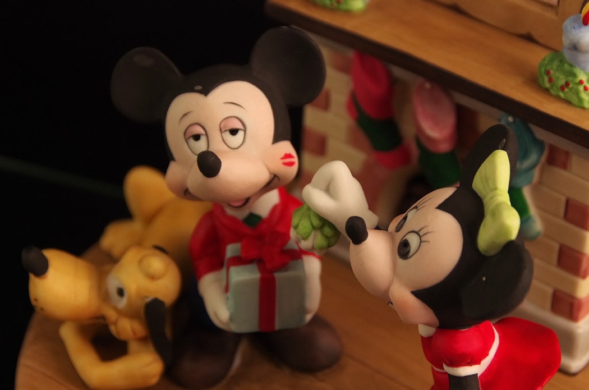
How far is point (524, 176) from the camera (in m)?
0.540
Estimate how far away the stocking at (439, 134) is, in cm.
55.2
